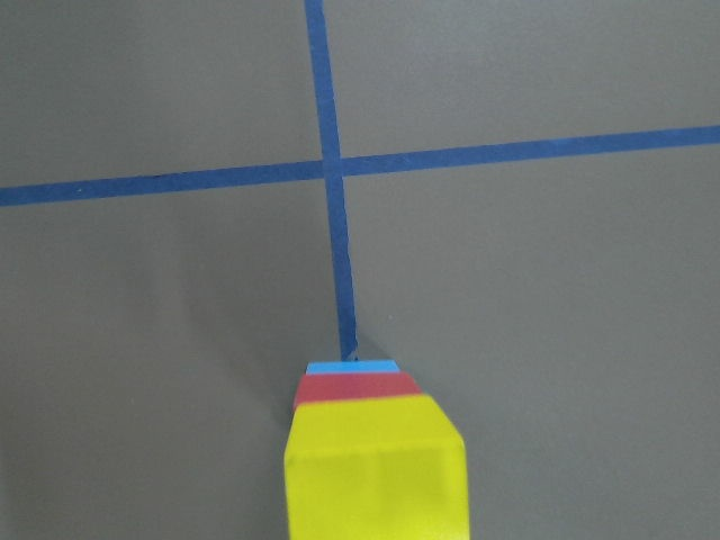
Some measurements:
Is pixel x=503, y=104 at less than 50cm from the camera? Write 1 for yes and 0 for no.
1

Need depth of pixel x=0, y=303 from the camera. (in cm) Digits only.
28

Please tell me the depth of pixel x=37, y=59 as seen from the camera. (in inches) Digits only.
11

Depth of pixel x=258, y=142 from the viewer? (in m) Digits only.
0.28

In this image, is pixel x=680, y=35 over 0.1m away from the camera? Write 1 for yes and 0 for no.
1

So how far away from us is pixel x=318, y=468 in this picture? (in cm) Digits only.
15

